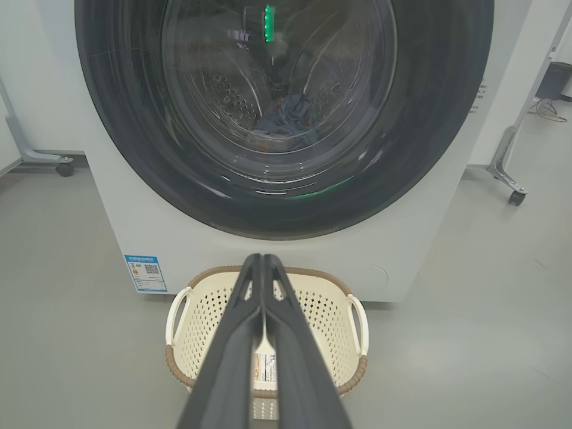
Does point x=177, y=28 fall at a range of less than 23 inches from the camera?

Yes

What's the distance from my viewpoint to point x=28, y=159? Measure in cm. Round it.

The depth is 90 centimetres.

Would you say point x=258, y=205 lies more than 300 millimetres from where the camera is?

Yes

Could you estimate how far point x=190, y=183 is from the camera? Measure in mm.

Depth: 404 millimetres.

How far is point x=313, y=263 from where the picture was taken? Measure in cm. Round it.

I'd say 53 centimetres.

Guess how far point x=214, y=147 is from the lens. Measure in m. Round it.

0.42 metres.

